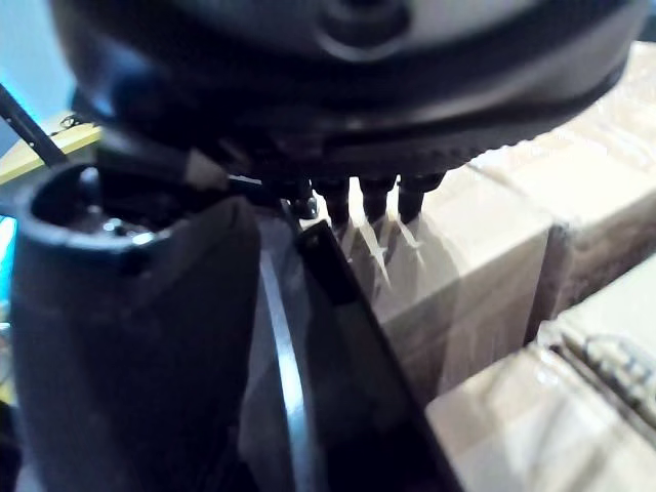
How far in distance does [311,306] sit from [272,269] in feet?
0.07

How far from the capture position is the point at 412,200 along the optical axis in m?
0.14

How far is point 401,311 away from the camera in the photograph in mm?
138

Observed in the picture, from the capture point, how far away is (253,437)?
0.08m

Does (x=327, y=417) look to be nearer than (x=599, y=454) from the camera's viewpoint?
Yes

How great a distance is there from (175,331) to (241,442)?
0.04 m

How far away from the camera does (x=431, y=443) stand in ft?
0.24

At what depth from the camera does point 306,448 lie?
0.242ft

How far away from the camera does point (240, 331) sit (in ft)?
0.21

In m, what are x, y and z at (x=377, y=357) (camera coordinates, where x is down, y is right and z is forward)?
(0.029, 0.012, 0.086)

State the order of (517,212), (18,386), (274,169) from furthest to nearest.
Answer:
(517,212) > (274,169) > (18,386)

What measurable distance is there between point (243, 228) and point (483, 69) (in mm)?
49

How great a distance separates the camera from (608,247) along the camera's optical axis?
0.17 meters

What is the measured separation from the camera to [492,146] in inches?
2.51

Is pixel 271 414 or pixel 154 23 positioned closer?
pixel 154 23

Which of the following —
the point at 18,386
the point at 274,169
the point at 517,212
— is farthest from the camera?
the point at 517,212

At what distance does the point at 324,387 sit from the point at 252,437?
0.02 meters

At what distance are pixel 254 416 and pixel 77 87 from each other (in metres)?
0.08

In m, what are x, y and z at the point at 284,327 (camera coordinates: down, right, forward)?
(0.023, -0.015, 0.094)

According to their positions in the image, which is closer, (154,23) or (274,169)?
(154,23)

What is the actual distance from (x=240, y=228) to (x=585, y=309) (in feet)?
0.62

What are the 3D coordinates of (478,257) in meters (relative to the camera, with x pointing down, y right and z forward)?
(0.003, 0.069, 0.149)

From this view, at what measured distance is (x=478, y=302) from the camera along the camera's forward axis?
0.16 metres
